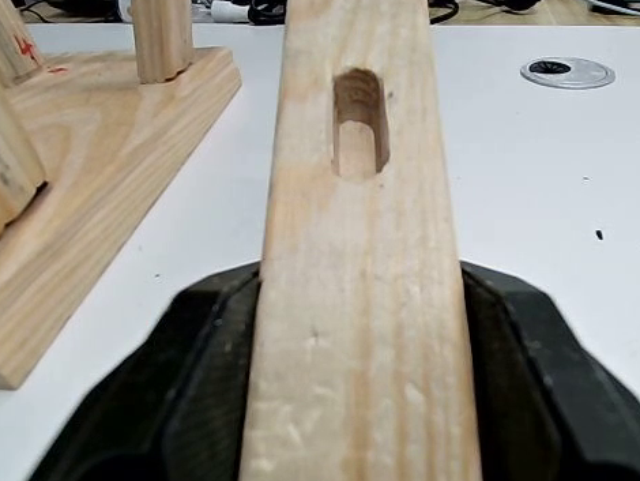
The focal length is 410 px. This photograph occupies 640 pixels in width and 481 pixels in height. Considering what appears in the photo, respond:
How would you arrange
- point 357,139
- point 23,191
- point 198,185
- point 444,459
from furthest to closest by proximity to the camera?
point 198,185
point 23,191
point 357,139
point 444,459

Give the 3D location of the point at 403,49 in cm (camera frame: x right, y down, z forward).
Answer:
(2.0, -4.6, 9.8)

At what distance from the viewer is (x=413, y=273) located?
0.075 metres

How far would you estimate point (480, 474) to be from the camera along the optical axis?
2.41 inches

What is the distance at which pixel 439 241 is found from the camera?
77 millimetres

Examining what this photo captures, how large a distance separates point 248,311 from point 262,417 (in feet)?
0.058

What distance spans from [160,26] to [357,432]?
22.9 cm

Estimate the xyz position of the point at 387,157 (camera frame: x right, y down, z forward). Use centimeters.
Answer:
(1.5, -1.8, 8.8)

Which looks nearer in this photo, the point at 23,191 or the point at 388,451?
the point at 388,451

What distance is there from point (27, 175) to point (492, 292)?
0.145 m

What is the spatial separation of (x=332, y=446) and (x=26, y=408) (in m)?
0.096

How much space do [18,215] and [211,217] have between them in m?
0.062

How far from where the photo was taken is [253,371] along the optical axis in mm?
72

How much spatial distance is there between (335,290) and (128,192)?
5.06 inches

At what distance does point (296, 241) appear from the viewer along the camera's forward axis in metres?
0.081

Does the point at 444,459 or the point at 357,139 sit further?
the point at 357,139

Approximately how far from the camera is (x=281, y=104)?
0.096 meters

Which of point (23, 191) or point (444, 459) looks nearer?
point (444, 459)

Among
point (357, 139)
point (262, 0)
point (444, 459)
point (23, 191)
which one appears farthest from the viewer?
point (262, 0)

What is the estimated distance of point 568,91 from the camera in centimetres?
23.2

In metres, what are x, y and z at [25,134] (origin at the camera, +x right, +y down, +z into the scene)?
(-0.092, -0.033, 0.141)

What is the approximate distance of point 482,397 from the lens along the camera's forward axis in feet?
0.220

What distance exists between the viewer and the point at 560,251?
0.138 metres
